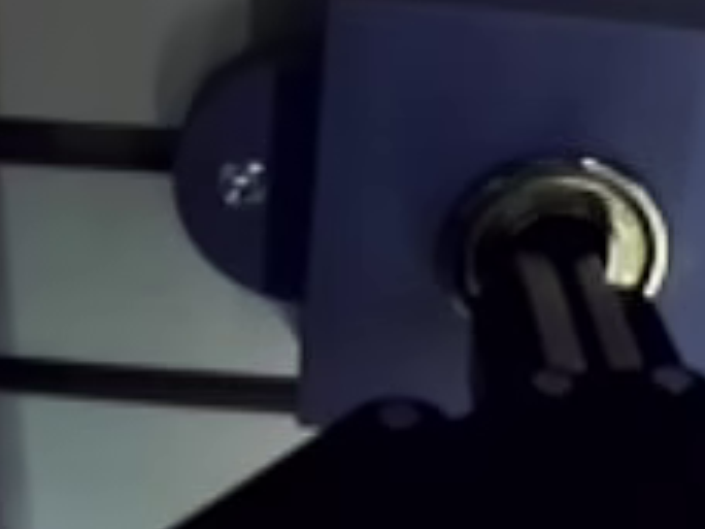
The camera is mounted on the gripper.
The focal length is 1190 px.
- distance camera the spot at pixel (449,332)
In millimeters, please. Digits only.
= 188
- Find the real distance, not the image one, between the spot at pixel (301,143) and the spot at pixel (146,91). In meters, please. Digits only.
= 0.028
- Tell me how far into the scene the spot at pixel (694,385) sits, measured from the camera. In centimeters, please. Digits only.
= 13.6
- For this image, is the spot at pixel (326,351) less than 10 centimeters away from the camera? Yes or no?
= no
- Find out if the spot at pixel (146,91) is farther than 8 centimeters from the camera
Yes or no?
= yes
